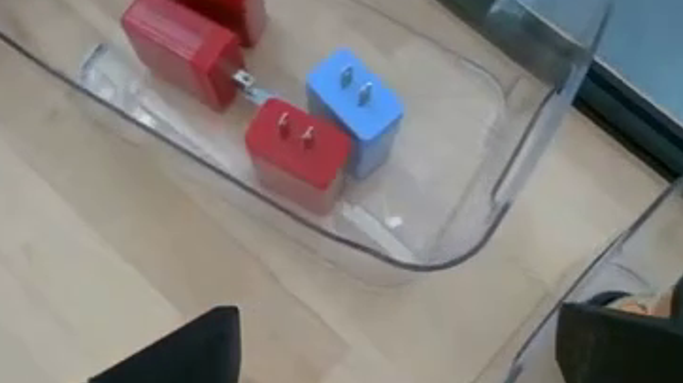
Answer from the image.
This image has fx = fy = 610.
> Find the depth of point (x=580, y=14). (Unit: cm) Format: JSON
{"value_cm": 37.4}
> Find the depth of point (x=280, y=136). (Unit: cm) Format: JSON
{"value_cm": 29.1}
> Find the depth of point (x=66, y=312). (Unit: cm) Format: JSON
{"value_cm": 31.9}
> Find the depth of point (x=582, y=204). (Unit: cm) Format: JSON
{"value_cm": 34.9}
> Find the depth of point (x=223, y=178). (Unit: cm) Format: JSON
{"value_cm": 34.7}
